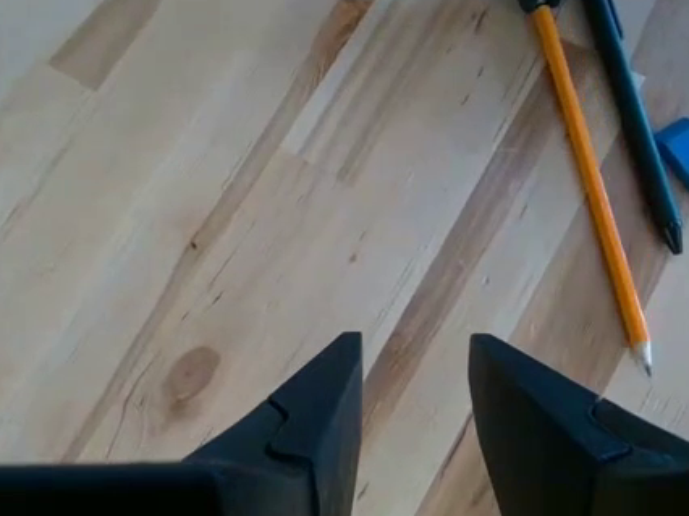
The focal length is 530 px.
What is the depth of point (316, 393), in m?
0.076
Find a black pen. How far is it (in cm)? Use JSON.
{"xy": [600, 13], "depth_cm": 24.4}
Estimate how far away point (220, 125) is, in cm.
24.5
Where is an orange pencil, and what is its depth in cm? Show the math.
Pixel: (544, 20)
Edge pixels: (540, 7), (649, 373)
Apparent size = sqrt((649 - 540)^2 + (373 - 7)^2) = 382 px
Real size: about 17.3 cm
Distance from the camera = focal length * real size / apparent size = 530 * 17.3 / 382 = 24.0 cm
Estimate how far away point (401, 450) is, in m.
0.213
